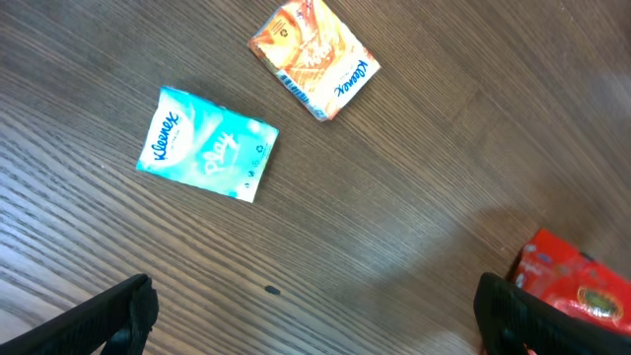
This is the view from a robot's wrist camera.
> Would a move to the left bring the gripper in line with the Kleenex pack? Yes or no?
yes
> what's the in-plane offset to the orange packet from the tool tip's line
left: 0.6 cm, up: 5.9 cm
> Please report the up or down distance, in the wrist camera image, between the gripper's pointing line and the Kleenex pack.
up: 0.6 cm
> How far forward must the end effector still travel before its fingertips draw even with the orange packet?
14.8 cm
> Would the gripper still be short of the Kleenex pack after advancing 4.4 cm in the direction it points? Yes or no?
yes
